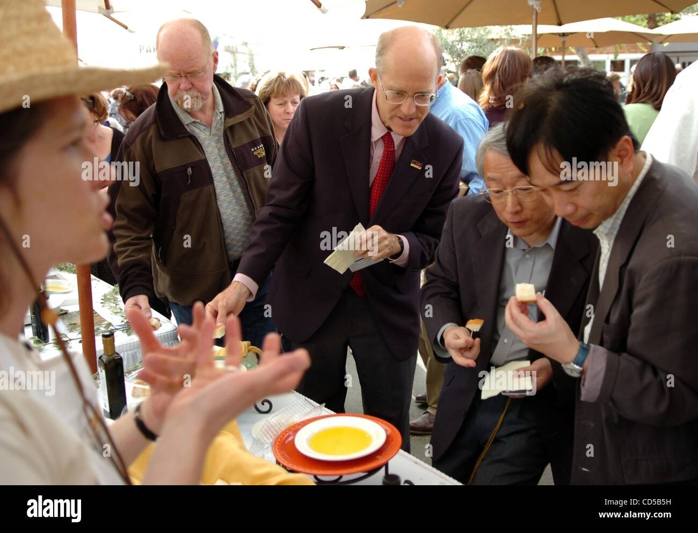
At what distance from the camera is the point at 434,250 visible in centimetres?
304

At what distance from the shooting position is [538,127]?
1.82 metres

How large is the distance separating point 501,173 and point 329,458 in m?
1.28

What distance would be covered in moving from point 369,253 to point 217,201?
44.4 inches

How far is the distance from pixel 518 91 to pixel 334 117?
43.8 inches

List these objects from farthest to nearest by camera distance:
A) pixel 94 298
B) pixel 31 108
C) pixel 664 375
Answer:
pixel 94 298 > pixel 664 375 > pixel 31 108

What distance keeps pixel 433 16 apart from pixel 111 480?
645cm

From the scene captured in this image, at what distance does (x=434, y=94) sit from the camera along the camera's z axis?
269 centimetres

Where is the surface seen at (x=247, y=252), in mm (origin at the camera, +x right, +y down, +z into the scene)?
(-486, -67, 2916)

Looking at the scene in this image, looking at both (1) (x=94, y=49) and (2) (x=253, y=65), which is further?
(2) (x=253, y=65)

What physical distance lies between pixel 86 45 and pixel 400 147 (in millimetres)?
5708

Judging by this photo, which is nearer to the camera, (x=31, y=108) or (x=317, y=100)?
(x=31, y=108)

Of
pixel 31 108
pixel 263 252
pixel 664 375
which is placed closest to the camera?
pixel 31 108

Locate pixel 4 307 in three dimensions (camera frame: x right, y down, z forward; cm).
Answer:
(-57, 7, 100)

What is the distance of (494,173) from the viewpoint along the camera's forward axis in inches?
93.3

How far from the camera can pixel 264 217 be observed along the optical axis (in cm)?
294

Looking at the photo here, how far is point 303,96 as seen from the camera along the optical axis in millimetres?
5301

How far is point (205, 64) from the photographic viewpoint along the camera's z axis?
3.22 metres

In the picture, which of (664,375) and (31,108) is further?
(664,375)

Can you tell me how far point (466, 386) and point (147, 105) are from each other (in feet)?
11.0

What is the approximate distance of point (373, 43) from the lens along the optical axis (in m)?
10.9

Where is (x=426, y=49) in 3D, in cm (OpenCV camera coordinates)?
(34, -94, 265)

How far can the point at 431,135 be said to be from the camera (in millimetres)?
2990
